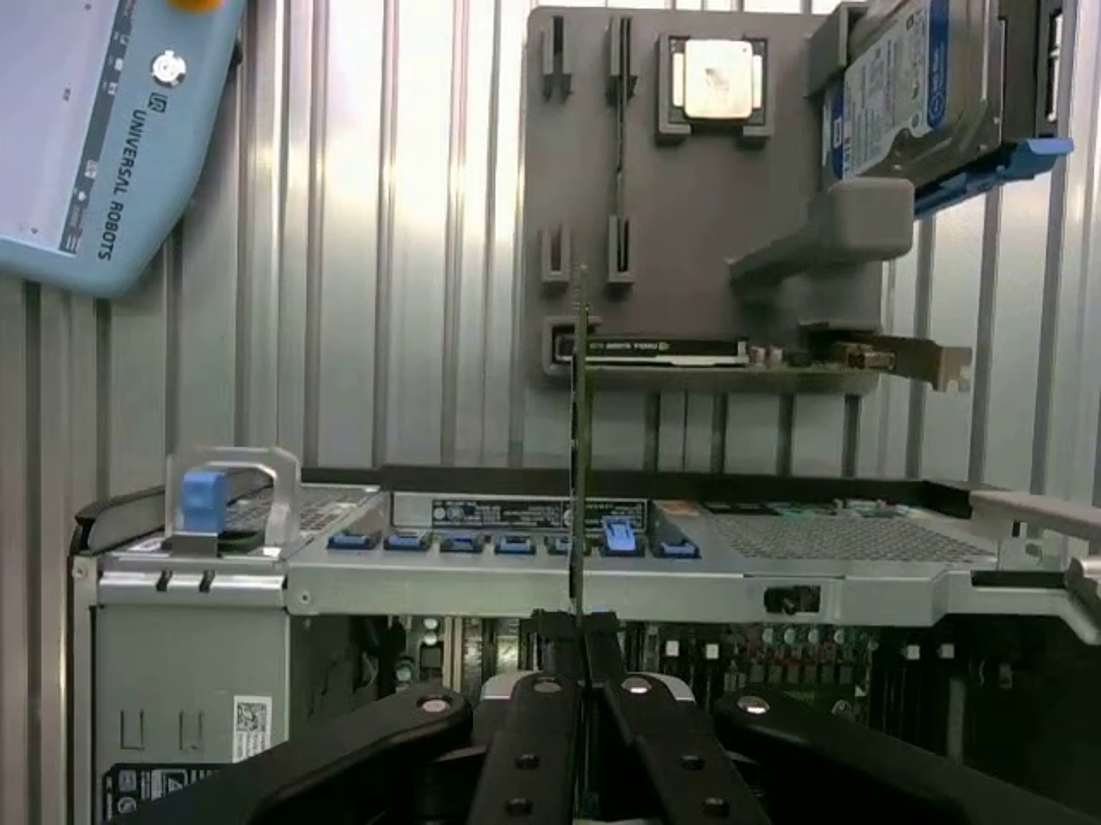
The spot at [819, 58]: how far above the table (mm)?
22 millimeters

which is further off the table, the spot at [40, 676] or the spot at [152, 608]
the spot at [152, 608]

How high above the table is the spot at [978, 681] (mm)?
41 millimeters

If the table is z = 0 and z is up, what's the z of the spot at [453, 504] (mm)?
17 millimeters

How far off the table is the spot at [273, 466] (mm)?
135 millimeters

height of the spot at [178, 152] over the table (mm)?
35 millimeters

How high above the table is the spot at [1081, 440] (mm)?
0 millimeters

